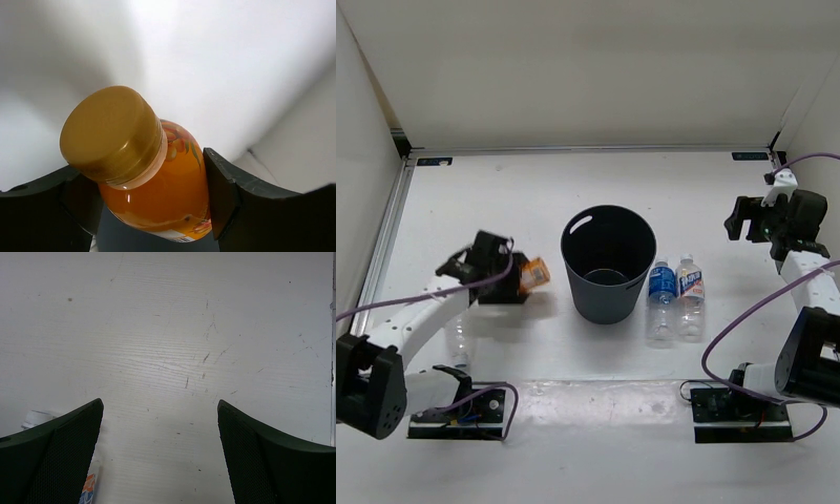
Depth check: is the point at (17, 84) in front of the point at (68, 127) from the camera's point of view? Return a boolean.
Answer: False
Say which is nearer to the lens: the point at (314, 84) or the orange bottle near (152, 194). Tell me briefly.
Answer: That would be the orange bottle near (152, 194).
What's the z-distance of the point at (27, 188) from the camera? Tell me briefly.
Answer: Around 3.0 inches.
